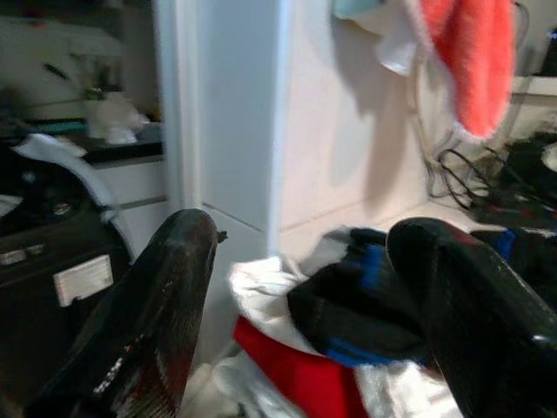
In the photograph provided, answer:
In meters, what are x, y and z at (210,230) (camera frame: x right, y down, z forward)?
(-0.019, 0.007, 0.096)

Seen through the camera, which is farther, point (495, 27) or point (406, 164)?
point (406, 164)

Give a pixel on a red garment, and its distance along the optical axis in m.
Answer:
[297, 371], 0.239 m

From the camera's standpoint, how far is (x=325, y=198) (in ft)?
1.595

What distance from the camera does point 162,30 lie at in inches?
17.24

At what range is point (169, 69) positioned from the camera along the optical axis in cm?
45.3

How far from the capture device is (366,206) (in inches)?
22.32

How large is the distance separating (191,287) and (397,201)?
1.977 ft

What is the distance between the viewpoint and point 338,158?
47.7 centimetres

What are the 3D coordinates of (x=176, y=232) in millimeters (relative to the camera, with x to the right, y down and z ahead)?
(-23, 6, 80)

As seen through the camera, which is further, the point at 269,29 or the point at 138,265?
the point at 269,29

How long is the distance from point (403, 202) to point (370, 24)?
13.97 inches

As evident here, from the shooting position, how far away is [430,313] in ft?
0.274

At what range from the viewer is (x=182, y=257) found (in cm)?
7.1

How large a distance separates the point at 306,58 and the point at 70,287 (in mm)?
416

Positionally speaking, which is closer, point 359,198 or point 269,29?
point 269,29

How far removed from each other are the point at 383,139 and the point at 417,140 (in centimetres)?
11.0

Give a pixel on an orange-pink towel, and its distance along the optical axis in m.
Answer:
(469,61), 0.357 m

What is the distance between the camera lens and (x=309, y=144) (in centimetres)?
43.0
